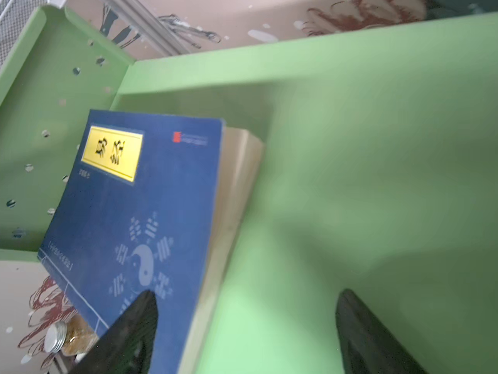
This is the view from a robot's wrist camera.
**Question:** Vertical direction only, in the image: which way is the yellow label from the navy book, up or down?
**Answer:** Up

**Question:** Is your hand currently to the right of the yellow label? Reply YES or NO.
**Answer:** YES

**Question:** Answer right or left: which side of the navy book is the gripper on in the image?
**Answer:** Right

